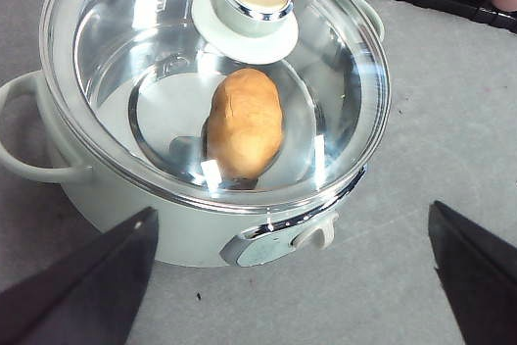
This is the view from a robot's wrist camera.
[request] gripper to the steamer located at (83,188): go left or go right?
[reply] Left.
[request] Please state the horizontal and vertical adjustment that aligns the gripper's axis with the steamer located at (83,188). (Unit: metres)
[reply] 0.136 metres to the left, 0.076 metres down.
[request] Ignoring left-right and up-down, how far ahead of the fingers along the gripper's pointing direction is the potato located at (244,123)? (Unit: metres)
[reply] 0.199 metres.
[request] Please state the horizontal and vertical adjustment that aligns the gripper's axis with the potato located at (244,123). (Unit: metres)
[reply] 0.039 metres to the left, 0.053 metres down.
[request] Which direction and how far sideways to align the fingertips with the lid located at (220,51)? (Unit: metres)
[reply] 0.047 metres to the left.
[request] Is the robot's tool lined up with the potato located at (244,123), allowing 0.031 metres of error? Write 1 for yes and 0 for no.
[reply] 0
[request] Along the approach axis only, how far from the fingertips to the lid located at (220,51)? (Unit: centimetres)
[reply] 16.5 centimetres.
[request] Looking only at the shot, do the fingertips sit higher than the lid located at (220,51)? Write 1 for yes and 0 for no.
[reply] 0.
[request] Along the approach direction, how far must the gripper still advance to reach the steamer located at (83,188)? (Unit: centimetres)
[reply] 14.6 centimetres.
